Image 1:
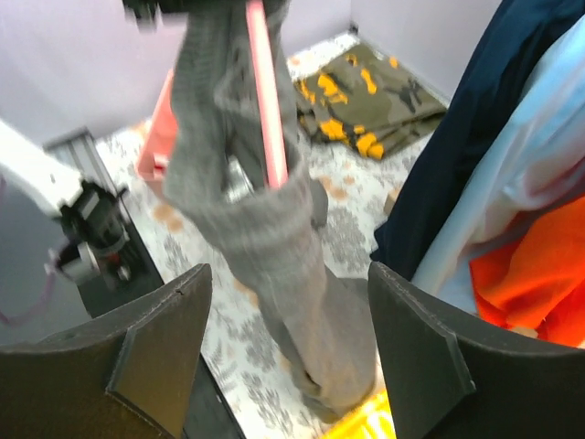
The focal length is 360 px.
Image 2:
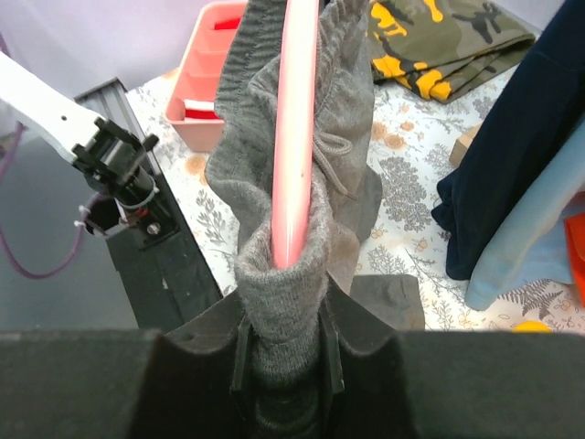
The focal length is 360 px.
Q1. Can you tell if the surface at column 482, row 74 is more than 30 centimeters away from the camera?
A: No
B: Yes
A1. B: Yes

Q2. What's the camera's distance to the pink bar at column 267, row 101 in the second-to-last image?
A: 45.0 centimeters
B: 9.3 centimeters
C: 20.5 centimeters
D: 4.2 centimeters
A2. C: 20.5 centimeters

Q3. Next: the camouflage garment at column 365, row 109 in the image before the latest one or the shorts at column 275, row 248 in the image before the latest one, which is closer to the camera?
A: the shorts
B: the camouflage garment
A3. A: the shorts

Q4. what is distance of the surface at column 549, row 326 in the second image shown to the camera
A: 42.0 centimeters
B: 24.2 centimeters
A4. A: 42.0 centimeters

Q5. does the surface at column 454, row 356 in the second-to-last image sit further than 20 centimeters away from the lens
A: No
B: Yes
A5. A: No

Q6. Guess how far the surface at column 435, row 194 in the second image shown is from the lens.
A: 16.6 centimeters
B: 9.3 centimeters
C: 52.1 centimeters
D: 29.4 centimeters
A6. C: 52.1 centimeters

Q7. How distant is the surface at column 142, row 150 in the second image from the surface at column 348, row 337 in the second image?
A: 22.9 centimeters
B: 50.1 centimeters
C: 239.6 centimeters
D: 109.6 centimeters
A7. B: 50.1 centimeters

